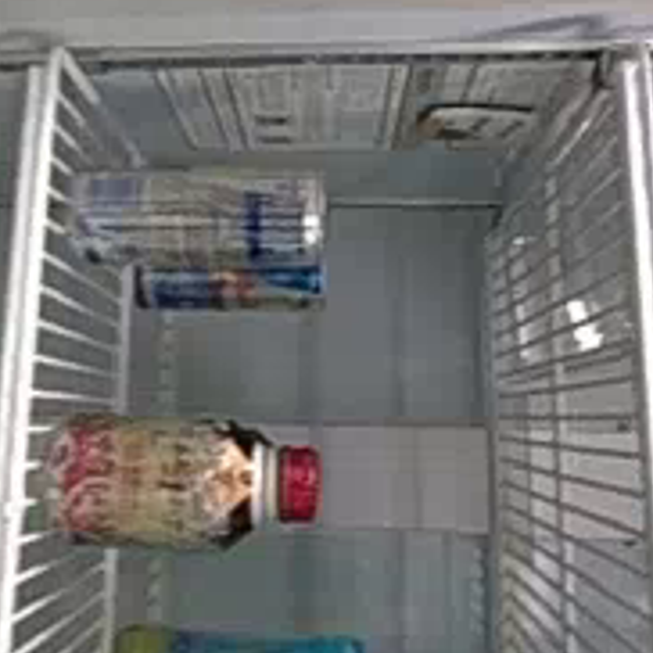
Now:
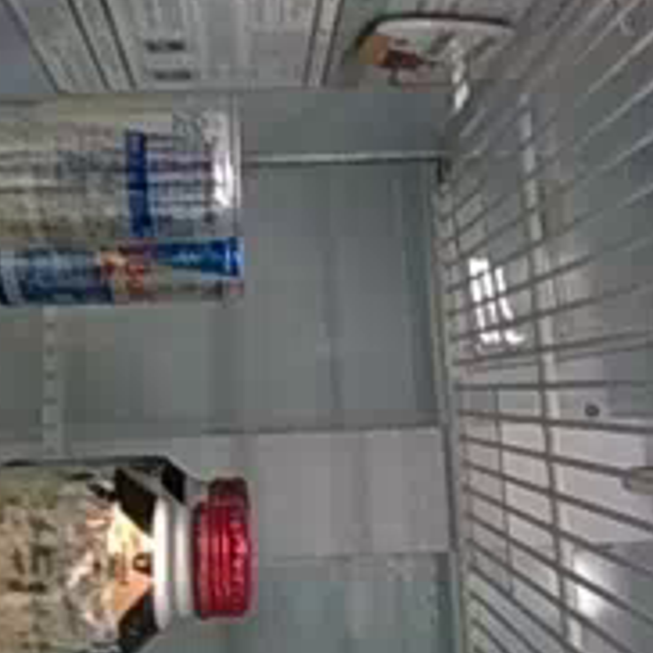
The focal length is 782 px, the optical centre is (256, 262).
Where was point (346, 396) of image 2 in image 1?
[408, 399]
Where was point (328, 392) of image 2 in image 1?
[392, 395]
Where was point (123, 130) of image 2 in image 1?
[244, 191]
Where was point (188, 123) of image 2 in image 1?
[287, 187]
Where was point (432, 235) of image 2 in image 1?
[483, 268]
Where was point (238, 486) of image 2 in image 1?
[313, 454]
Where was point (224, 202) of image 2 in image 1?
[311, 240]
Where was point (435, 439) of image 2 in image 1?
[482, 439]
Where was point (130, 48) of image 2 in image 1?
[247, 122]
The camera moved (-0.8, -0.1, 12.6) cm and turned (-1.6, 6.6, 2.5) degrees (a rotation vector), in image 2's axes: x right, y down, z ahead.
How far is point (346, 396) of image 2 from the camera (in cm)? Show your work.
Same point in image 1: (408, 399)
Lens distortion: small
Without the rotation = (408, 399) rotated by (1.6, -6.6, -2.5) degrees = (321, 370)
Parallax in y = 370 - 396 = -26 px
Pixels from centre = 370 - 262 = 108 px
Depth = (focal length * move down - pixels from centre * move ahead) / parallax = (782 * (-0.1) - 108 * 12.6) / (-26) = (-78.2 - 1360.8) / (-26) = -1439 / (-26) = 55.3 cm
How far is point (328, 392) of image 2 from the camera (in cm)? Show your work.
Same point in image 1: (392, 395)
Lens distortion: small
Without the rotation = (392, 395) rotated by (1.6, -6.6, -2.5) degrees = (305, 367)
Parallax in y = 367 - 392 = -25 px
Pixels from centre = 367 - 262 = 105 px
Depth = (focal length * move down - pixels from centre * move ahead) / parallax = (782 * (-0.1) - 105 * 12.6) / (-25) = (-78.2 - 1323) / (-25) = -1401.2 / (-25) = 56.0 cm
